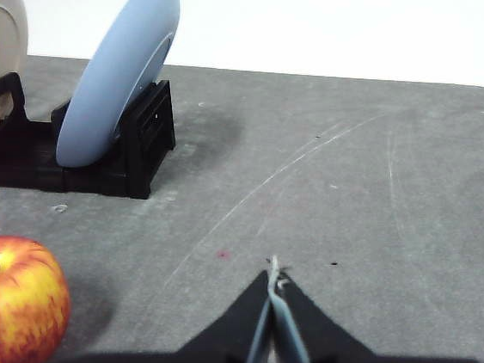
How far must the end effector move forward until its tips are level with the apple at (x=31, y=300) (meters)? 0.048 m
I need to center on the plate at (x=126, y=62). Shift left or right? left
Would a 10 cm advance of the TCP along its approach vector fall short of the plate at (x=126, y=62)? yes
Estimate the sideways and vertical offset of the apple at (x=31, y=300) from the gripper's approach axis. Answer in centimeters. 12.0 cm left, 4.2 cm down
